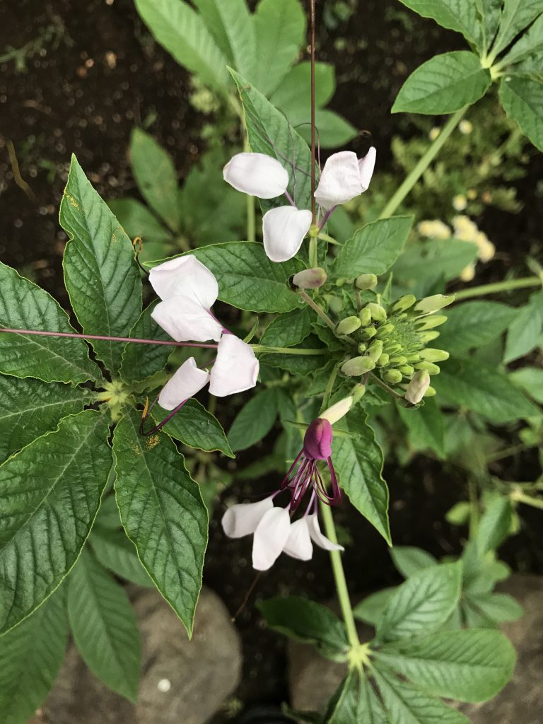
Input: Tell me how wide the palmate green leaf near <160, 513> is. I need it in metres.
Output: 0.026 metres
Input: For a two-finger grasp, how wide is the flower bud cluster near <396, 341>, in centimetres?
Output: 4.4 centimetres
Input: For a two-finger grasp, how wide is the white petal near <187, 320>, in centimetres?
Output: 1.3 centimetres
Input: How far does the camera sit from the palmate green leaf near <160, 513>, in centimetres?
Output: 24.6 centimetres
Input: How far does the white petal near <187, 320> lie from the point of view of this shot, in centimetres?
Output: 23.2 centimetres
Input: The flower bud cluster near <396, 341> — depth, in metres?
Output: 0.258 metres
